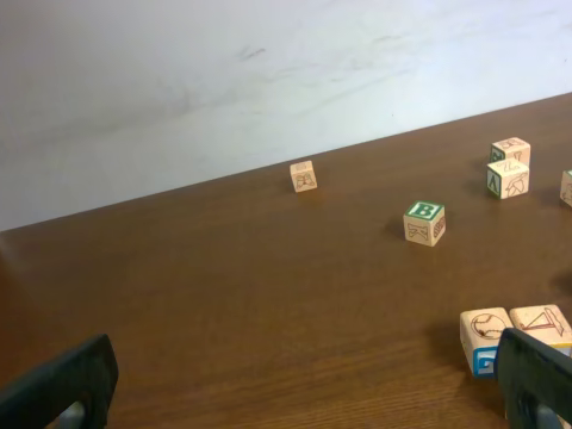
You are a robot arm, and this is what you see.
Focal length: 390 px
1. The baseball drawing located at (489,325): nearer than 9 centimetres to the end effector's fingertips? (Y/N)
N
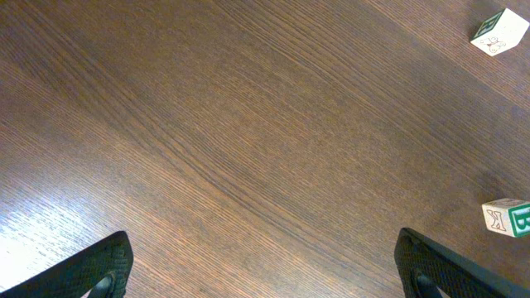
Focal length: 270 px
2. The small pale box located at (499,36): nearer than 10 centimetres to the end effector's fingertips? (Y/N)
N
